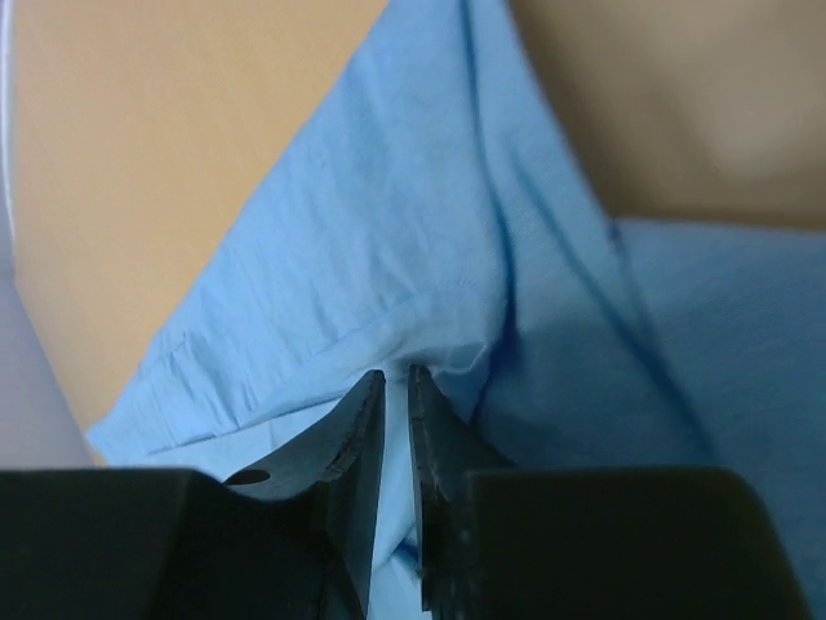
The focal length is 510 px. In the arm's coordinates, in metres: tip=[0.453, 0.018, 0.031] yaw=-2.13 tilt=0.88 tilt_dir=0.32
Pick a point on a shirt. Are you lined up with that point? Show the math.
Shirt: at (389, 194)
Spot straight below the gripper: (397, 379)
Offset right in the picture ≈ 0.002 m
Offset up in the picture ≈ 0.054 m
Picture right, in the arm's axes = (cos(yaw), sin(yaw)) = (cos(-2.13), sin(-2.13)) = (-0.531, -0.848)
Picture up, in the arm's axes = (-sin(yaw), cos(yaw)) = (0.848, -0.531)
Move = offset right · picture right + offset up · picture up = 0.002 · (-0.531, -0.848) + 0.054 · (0.848, -0.531) = (0.045, -0.030) m
Goal = tip + move = (0.453, 0.018) + (0.045, -0.030) = (0.498, -0.012) m
Distance to move = √(0.045² + (-0.030)²) = 0.054 m
Lined up (within 0.02 m)? 0.054 ≥ 0.02, so no
